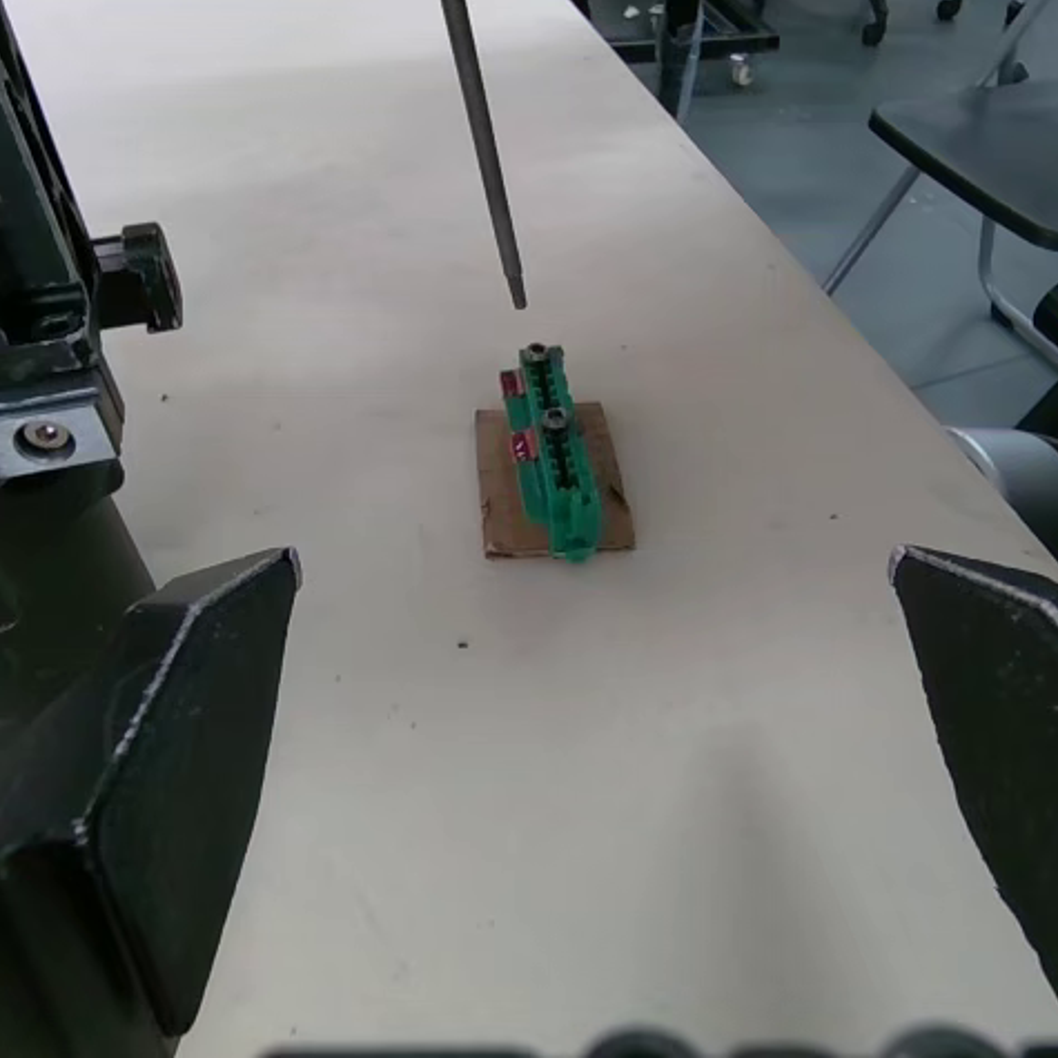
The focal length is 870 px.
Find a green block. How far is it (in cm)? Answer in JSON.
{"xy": [557, 488], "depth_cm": 15.5}
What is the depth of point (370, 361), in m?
0.199
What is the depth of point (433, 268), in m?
0.226
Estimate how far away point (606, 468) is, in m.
0.172
